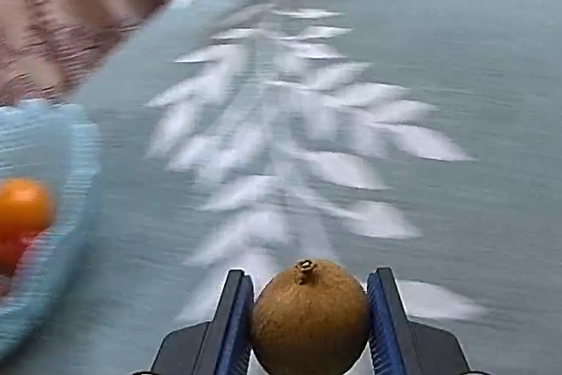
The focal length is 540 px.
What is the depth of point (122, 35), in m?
0.814
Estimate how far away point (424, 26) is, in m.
0.336
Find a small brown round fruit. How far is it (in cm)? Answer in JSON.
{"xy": [308, 335], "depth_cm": 10.7}
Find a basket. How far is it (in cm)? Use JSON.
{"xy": [52, 262], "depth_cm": 20.8}
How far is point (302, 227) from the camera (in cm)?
24.5
